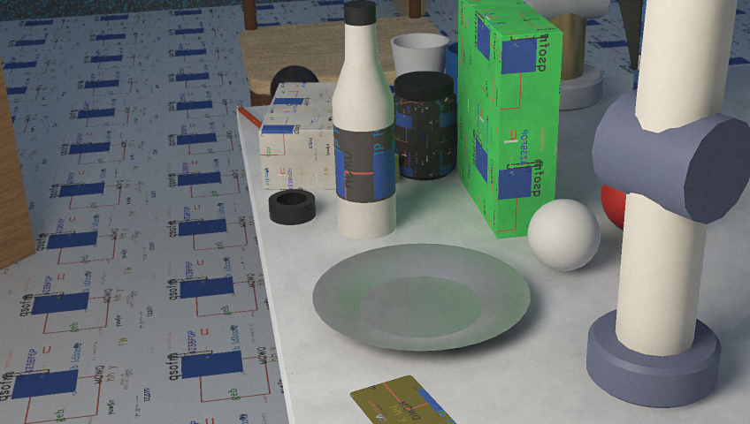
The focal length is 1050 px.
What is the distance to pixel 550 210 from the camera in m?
0.957

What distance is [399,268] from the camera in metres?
0.978

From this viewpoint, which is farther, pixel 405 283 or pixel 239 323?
pixel 239 323

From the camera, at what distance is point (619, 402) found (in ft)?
2.602

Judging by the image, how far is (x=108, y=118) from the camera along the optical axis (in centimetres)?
323.4

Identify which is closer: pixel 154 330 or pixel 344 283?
pixel 344 283

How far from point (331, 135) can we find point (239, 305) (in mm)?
1092

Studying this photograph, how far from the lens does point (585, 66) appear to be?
4.718 ft

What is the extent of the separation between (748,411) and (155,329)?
4.908 feet

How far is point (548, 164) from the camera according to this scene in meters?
1.022

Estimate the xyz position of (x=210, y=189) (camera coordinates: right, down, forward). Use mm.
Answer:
(-423, -58, 2719)

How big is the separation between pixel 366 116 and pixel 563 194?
0.868 ft

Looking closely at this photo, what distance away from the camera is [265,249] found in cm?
104.0

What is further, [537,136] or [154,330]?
[154,330]

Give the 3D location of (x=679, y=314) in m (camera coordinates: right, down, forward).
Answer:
(0.223, 0.075, 0.772)

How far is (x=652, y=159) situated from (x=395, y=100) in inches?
19.01

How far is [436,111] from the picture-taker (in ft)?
3.761

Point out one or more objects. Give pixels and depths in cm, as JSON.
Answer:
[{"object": "plate", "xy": [421, 297], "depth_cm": 93.7}]
